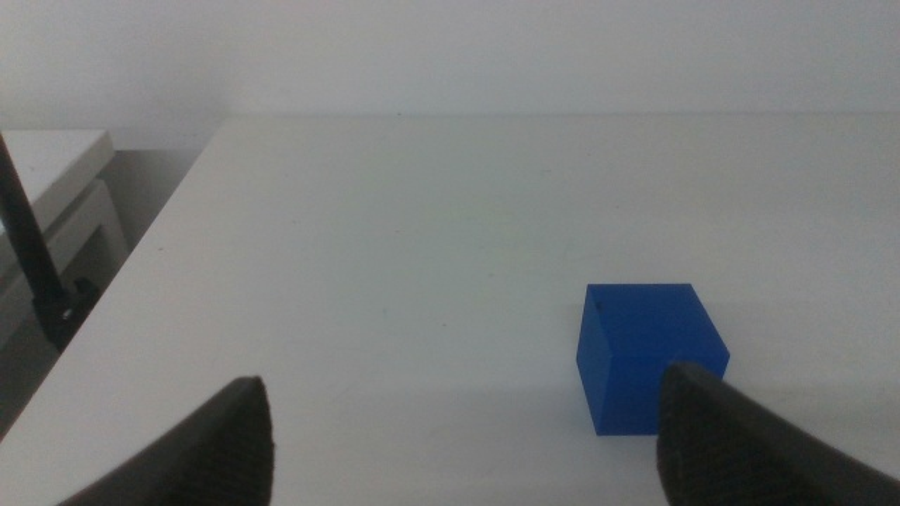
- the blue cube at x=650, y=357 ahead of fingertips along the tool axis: 13.3 cm
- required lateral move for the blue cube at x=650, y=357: right
